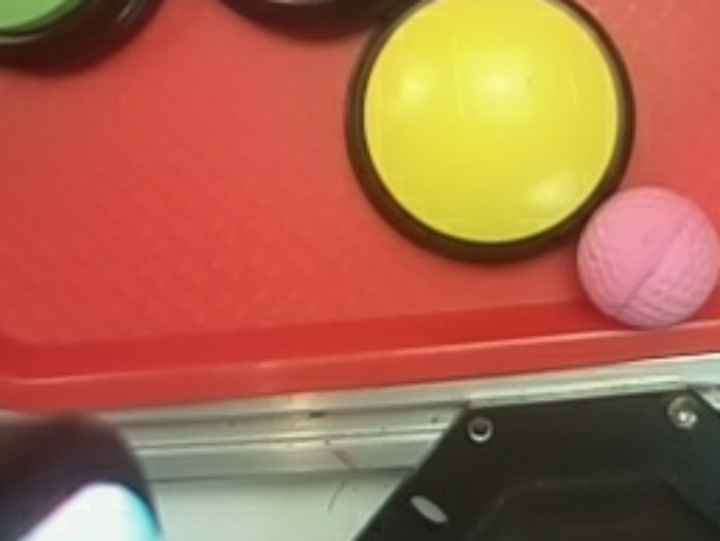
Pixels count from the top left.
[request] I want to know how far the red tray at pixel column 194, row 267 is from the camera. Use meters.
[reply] 0.302 meters
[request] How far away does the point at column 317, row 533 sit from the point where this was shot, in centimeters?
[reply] 30.5 centimeters
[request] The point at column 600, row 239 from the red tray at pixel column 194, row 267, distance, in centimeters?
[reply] 12.7 centimeters
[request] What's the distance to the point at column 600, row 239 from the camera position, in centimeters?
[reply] 26.1 centimeters
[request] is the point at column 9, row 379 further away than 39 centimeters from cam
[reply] no
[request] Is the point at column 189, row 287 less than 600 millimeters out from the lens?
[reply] yes
